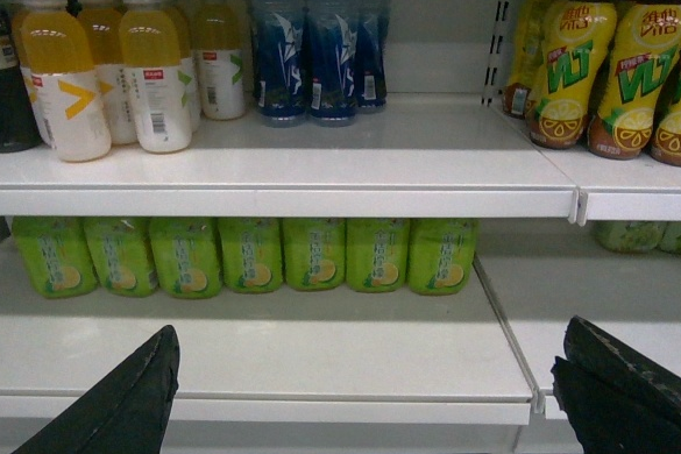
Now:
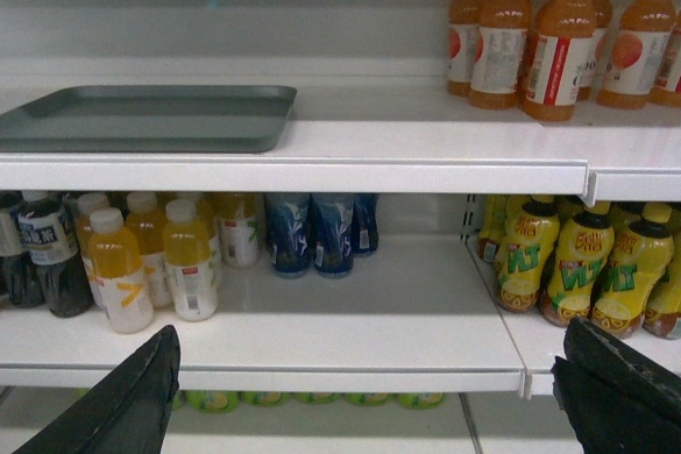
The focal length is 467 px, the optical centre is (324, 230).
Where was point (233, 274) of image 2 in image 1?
[213, 126]
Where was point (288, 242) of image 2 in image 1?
[278, 75]
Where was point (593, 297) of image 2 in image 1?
[657, 115]
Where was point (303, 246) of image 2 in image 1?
[296, 82]
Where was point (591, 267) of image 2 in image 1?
[661, 61]
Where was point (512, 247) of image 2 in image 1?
[556, 54]
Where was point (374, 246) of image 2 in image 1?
[381, 100]
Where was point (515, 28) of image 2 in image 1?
out of view
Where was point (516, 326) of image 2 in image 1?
[559, 158]
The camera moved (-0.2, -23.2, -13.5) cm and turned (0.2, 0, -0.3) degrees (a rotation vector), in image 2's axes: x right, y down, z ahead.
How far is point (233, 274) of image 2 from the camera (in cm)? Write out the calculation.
In image 1: (213, 126)
Lens distortion: small
With the camera's turn undone = (213, 126) rotated by (-0.2, 0, 0.3) degrees = (214, 127)
Shift in y = 127 - 274 = -147 px
Pixels from centre = 127 - 230 = -103 px
Depth = (focal length * move down - pixels from centre * move ahead) / shift = (467 * (-23.2) - (-103) * (-13.5)) / (-147) = (-10834.4 - 1390.5) / (-147) = -12224.9 / (-147) = 83.2 cm
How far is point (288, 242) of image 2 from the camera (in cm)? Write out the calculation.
In image 1: (278, 75)
Lens distortion: small
With the camera's turn undone = (278, 75) rotated by (-0.2, 0, 0.3) degrees = (279, 77)
Shift in y = 77 - 242 = -165 px
Pixels from centre = 77 - 230 = -153 px
Depth = (focal length * move down - pixels from centre * move ahead) / shift = (467 * (-23.2) - (-153) * (-13.5)) / (-165) = (-10834.4 - 2065.5) / (-165) = -12899.9 / (-165) = 78.2 cm
